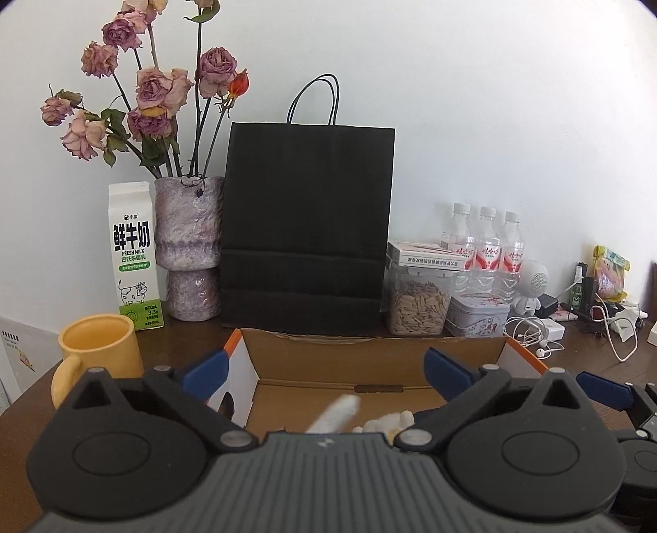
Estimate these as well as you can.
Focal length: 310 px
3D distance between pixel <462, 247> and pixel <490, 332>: 0.164 m
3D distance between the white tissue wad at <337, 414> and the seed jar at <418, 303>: 0.243 m
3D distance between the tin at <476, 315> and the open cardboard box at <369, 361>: 0.245 m
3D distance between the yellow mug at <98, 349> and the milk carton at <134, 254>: 0.206 m
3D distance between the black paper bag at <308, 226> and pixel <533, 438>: 0.419 m
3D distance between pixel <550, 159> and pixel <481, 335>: 0.450 m
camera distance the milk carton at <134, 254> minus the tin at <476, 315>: -0.073 m
